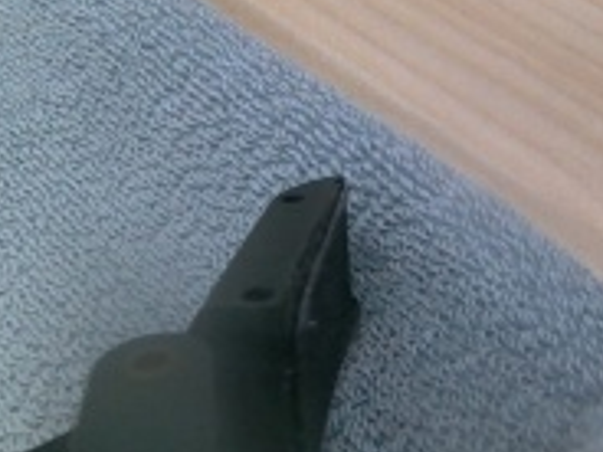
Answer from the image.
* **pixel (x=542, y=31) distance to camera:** 13.4 cm
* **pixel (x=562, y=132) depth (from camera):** 12.3 cm
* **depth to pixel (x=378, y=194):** 10.9 cm
